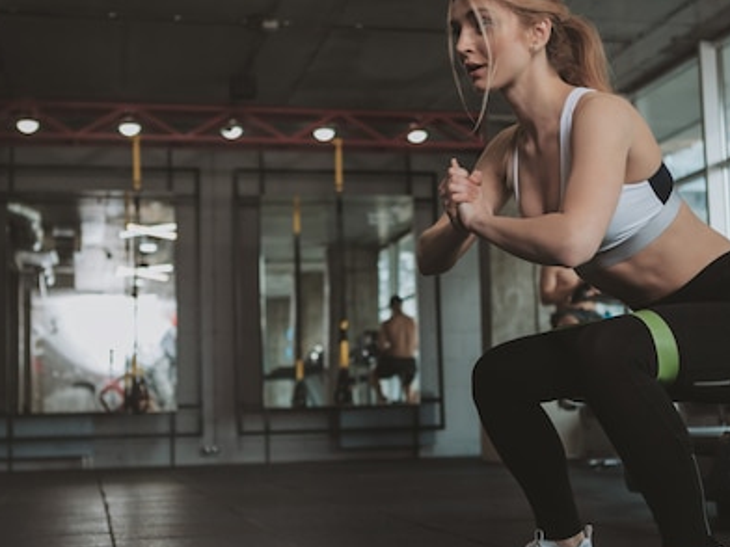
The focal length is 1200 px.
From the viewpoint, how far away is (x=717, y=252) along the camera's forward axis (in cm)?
220

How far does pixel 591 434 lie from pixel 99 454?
4.47m

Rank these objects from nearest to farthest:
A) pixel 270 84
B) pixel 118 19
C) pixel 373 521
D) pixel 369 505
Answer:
pixel 373 521 → pixel 369 505 → pixel 118 19 → pixel 270 84

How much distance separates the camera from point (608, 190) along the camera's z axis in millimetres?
1998

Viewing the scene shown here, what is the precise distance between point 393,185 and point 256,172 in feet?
4.43

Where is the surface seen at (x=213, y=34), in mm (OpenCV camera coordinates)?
(-1126, -1776, 8942)

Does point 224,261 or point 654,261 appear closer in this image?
point 654,261

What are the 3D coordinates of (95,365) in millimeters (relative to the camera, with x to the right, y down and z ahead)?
(-2305, 790, 10274)

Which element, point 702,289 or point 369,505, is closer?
point 702,289

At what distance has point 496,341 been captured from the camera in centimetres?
1061

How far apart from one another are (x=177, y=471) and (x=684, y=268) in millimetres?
8005

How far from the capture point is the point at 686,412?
17.2 ft

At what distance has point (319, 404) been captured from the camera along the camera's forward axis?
10.7 meters

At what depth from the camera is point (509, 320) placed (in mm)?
10588

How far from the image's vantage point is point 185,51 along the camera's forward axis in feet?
30.5

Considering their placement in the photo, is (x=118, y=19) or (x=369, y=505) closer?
(x=369, y=505)

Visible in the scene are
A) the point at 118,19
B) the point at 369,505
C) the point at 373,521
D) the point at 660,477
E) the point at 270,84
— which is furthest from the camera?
the point at 270,84

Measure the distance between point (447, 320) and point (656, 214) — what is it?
947cm

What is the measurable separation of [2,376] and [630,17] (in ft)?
20.1

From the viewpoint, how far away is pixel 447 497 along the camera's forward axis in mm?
5741

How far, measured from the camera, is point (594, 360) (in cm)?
199

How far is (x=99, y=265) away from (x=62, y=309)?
49cm

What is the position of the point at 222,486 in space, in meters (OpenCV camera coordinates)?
(-0.86, 1.29, 7.20)
